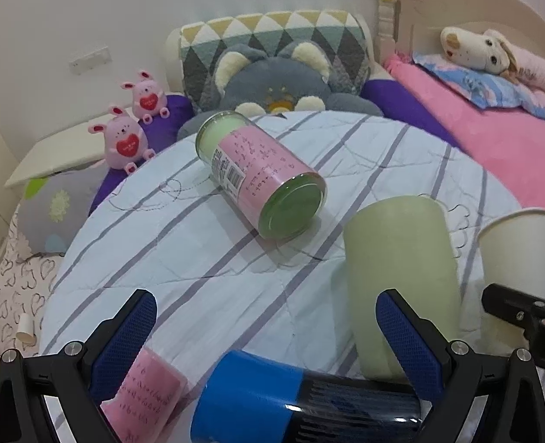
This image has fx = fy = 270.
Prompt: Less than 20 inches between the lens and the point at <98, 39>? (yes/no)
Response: no

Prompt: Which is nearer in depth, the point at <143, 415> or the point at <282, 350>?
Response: The point at <143, 415> is the nearer one.

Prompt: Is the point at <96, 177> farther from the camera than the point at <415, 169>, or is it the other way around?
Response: The point at <96, 177> lies farther out.

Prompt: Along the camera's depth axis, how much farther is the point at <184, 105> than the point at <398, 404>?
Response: About 26.8 inches further away.

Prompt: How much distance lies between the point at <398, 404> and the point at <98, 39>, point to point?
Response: I get 53.1 inches.

